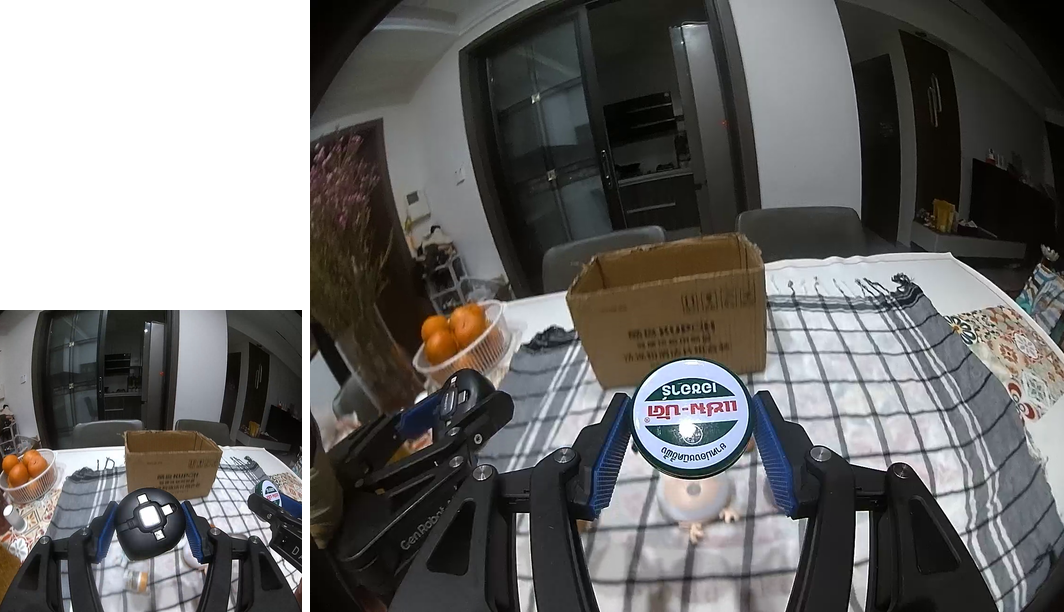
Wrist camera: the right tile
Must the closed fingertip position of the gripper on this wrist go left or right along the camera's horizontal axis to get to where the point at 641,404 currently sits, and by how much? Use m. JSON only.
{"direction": "left", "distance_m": 0.020}

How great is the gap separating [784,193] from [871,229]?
2199mm

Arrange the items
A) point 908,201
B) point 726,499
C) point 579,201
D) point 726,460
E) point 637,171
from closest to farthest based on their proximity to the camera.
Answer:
point 726,460, point 726,499, point 579,201, point 908,201, point 637,171

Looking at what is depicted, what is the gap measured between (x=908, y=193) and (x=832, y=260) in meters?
2.440

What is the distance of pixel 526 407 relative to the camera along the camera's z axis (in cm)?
38.4

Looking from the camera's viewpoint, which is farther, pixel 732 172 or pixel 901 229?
pixel 901 229

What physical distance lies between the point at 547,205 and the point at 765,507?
5.793ft

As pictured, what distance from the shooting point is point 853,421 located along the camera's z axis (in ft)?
0.951

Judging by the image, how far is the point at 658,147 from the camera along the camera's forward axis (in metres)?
3.122

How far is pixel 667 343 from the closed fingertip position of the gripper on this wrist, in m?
0.221

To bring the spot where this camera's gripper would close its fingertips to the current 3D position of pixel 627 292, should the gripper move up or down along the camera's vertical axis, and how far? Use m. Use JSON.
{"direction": "up", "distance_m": 0.071}

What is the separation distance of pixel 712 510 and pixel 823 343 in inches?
11.62

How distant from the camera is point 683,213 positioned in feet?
10.756

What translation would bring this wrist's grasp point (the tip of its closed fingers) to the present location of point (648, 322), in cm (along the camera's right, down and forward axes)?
(-5.0, -3.9, 19.9)

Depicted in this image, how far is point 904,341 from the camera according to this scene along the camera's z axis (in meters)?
0.375

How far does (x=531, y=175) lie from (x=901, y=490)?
6.123 ft

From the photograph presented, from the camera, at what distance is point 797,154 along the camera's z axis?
3.939 ft

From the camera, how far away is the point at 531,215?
1.488 m

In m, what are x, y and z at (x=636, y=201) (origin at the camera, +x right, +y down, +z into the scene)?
(-0.658, -1.453, 3.208)

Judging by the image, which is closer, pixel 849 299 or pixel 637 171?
pixel 849 299

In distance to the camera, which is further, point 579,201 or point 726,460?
point 579,201

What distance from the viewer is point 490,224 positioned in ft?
4.529

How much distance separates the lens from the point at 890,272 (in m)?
0.560

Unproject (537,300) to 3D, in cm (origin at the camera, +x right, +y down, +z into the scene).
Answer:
(-41.9, -6.5, 71.6)

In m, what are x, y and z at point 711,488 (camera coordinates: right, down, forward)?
(0.018, 0.148, 0.231)

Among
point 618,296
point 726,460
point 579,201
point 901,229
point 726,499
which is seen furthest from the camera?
point 901,229

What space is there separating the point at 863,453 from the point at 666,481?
210 mm
